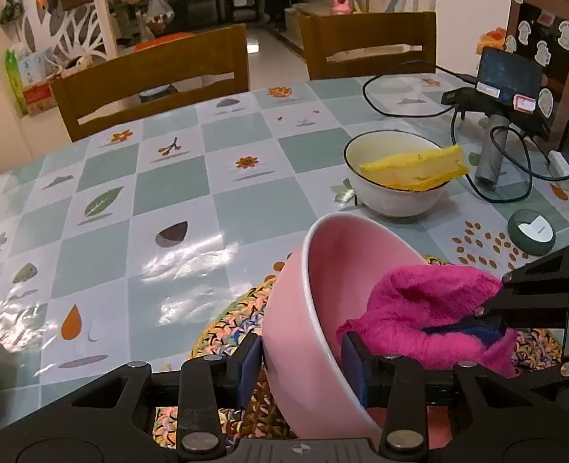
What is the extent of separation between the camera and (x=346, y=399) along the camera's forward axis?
0.09 meters

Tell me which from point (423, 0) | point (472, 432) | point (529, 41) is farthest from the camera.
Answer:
point (423, 0)

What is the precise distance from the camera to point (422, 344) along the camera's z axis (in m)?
0.17

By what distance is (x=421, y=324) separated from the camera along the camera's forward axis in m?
0.19

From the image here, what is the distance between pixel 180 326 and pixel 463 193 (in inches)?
13.82

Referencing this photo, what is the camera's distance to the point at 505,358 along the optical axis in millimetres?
164

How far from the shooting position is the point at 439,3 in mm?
934

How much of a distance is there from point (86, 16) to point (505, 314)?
9.017 feet

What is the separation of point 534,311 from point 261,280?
0.23m

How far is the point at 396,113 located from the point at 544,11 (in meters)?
0.34

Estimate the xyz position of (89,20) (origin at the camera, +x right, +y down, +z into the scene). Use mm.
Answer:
(-1394, -1514, 1839)

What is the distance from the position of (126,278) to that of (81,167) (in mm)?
295

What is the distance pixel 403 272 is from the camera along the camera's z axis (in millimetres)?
187

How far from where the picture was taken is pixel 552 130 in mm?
406

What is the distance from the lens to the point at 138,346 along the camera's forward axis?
27.2 cm

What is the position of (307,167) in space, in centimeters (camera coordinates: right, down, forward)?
(2.9, -8.1, 43.6)

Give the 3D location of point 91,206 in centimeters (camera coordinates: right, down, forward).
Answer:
(-26.3, -3.8, 42.3)

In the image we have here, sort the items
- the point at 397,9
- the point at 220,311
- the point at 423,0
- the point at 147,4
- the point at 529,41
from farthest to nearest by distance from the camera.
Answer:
1. the point at 147,4
2. the point at 397,9
3. the point at 423,0
4. the point at 529,41
5. the point at 220,311

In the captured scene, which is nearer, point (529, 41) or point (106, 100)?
point (529, 41)

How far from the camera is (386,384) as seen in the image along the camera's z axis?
0.09 meters

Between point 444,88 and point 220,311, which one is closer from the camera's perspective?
point 220,311

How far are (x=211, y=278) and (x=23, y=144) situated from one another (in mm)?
2485
